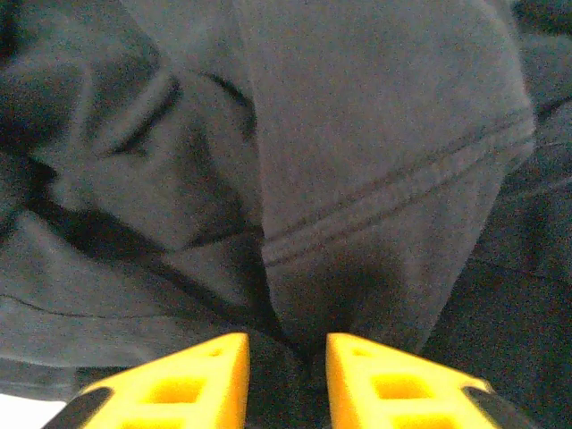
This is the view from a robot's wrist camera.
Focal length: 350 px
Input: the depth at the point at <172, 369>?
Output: 7.1 cm.
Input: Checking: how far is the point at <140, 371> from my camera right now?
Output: 7.0 cm.
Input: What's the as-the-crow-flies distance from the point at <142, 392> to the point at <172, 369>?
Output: 0.8 cm.
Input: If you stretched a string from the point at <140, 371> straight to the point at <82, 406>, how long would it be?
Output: 1.3 cm.
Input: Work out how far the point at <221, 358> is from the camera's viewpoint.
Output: 7.5 cm.
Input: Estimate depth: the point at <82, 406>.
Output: 5.8 cm.
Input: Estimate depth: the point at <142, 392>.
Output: 6.4 cm.
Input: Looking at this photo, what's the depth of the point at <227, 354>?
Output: 7.7 cm.
